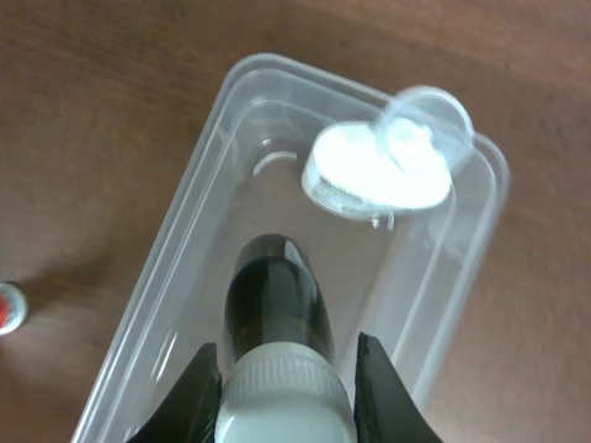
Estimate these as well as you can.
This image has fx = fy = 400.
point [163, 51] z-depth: 0.279 m
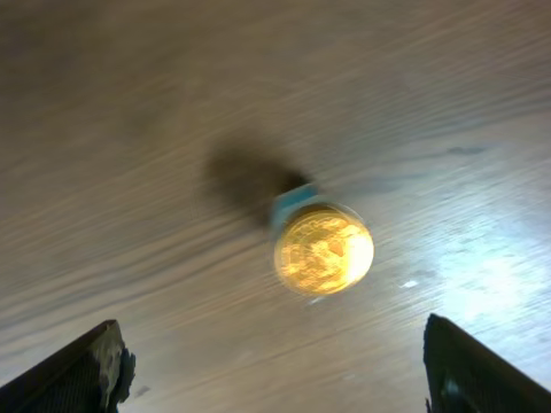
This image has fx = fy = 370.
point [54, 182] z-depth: 0.197 m
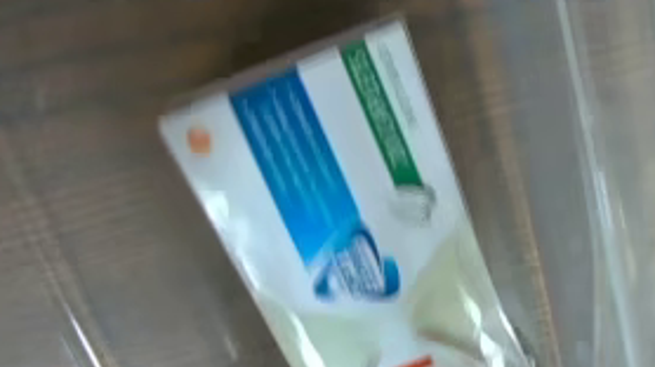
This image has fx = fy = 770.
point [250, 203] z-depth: 0.157 m
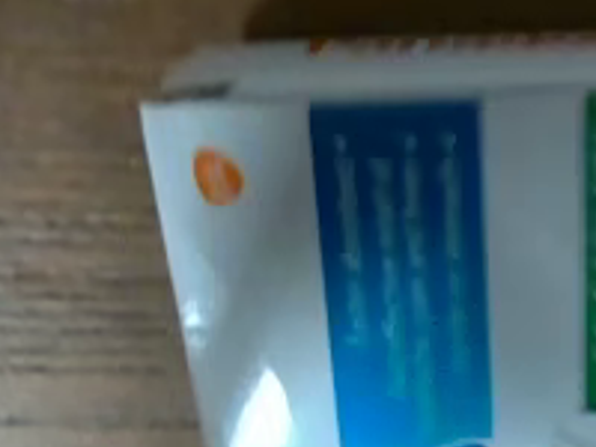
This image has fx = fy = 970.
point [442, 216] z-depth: 0.082 m
